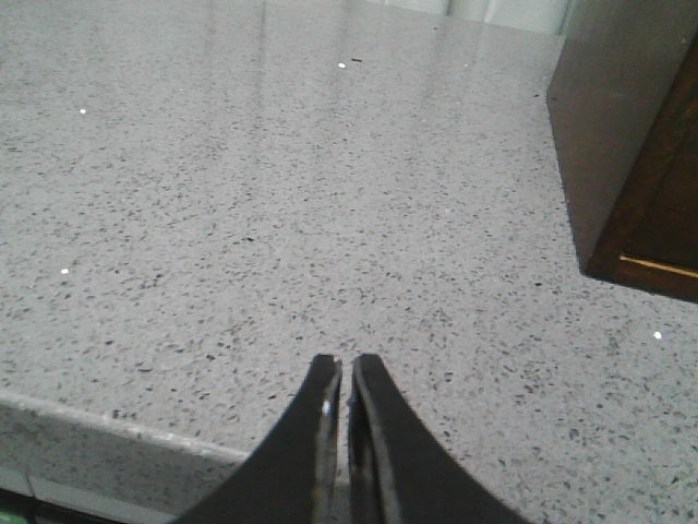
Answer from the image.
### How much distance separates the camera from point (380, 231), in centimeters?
25 centimeters

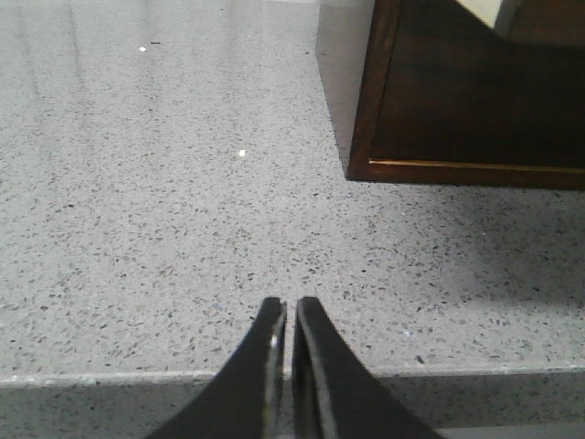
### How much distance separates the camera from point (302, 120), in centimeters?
33 centimeters

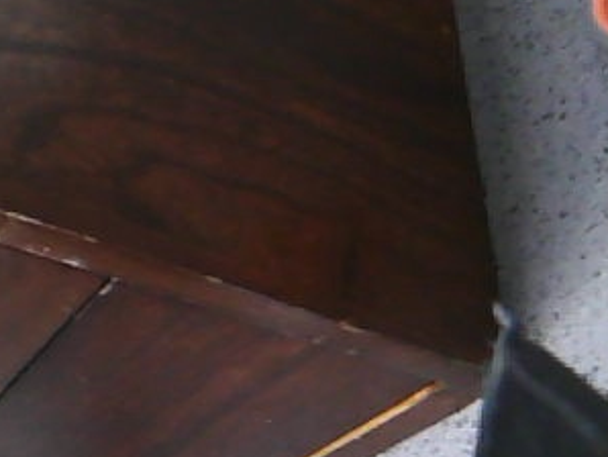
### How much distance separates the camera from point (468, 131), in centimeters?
33 centimeters

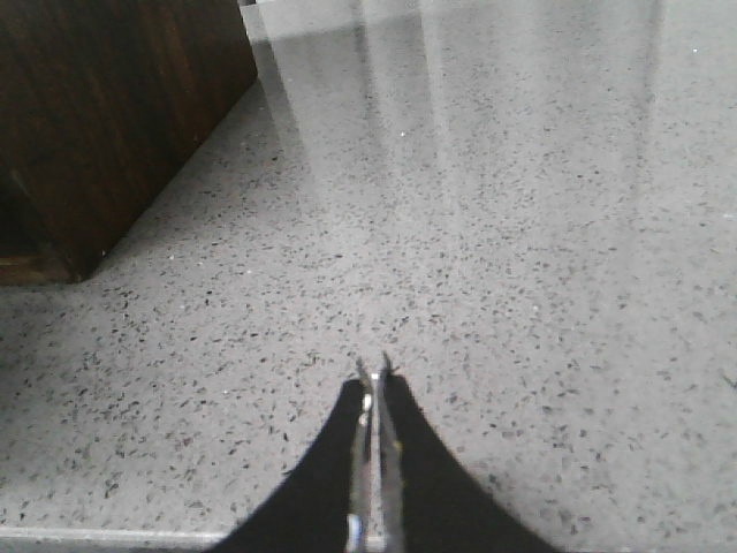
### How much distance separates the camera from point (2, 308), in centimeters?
25 centimeters

